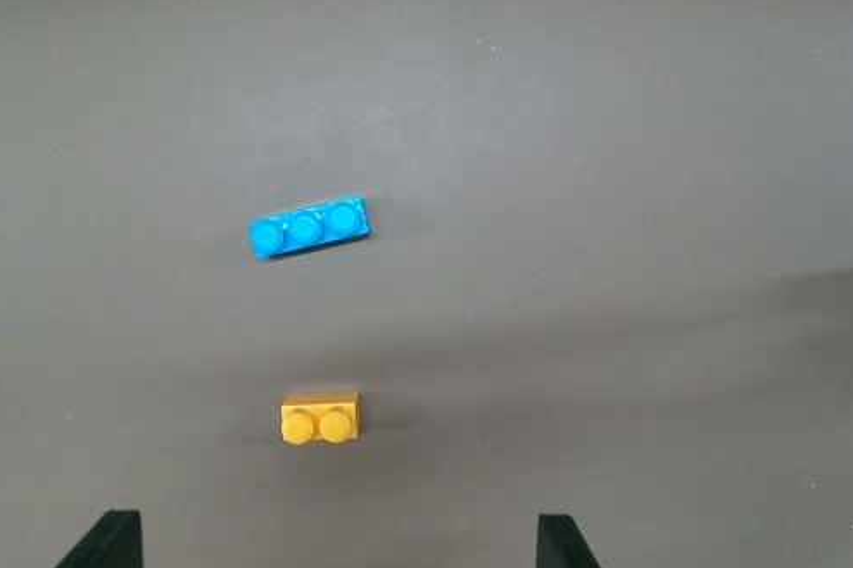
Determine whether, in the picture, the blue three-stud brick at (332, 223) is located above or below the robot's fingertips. Above
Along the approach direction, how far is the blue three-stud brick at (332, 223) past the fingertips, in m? 0.383 m
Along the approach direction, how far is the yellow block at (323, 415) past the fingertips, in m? 0.392 m
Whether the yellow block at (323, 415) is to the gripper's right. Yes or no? No
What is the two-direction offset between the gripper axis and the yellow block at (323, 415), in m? 0.042 m left, then 0.090 m down
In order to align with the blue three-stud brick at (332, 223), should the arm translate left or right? Left
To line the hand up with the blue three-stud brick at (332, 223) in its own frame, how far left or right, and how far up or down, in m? 0.033 m left, then 0.070 m up
